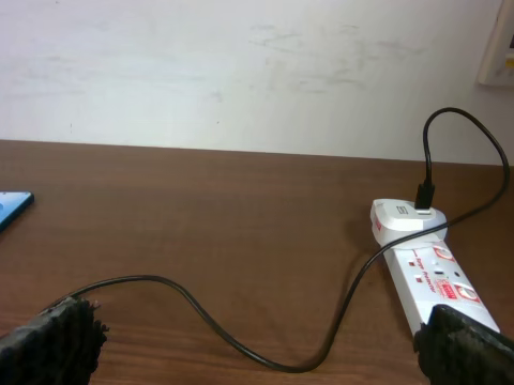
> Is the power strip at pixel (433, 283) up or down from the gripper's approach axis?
down
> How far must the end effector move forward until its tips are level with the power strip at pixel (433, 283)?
0.180 metres
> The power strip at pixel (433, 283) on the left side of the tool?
no
